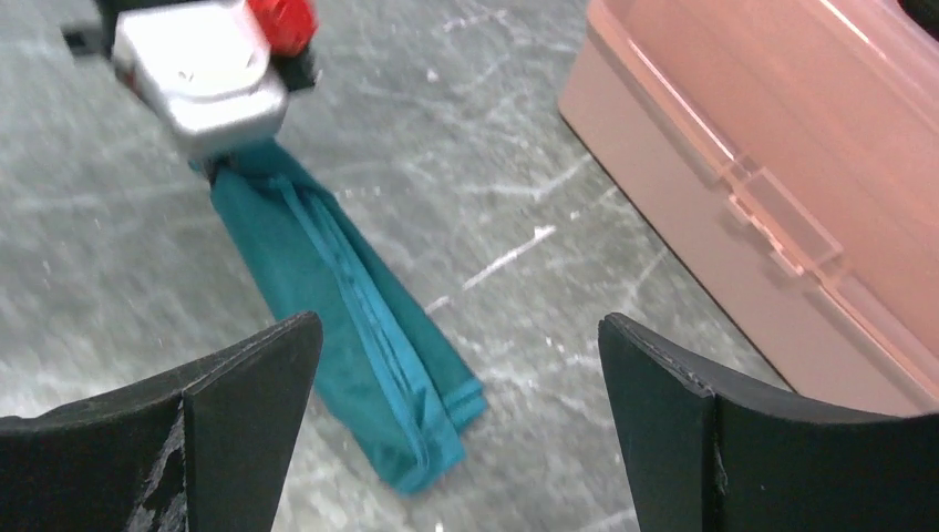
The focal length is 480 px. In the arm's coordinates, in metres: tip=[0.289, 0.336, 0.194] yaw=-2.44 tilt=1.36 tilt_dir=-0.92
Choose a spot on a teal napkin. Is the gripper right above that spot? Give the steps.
Teal napkin: pixel (395, 385)
Spot straight below the gripper: (412, 410)
Offset right in the image ≈ -0.010 m
Offset up in the image ≈ 0.014 m
Image right, in the arm's axes = (cos(yaw), sin(yaw)) = (cos(-2.44), sin(-2.44)) = (-0.764, -0.645)
Image up, in the arm's axes = (-sin(yaw), cos(yaw)) = (0.645, -0.764)
Move = offset right · image right + offset up · image up = -0.010 · (-0.764, -0.645) + 0.014 · (0.645, -0.764) = (0.017, -0.004) m
Target = tip + move = (0.289, 0.336) + (0.017, -0.004) = (0.306, 0.332) m
Distance to move = √(0.017² + (-0.004)²) = 0.017 m
Lined up (within 0.02 m)? 0.017 < 0.02, so yes
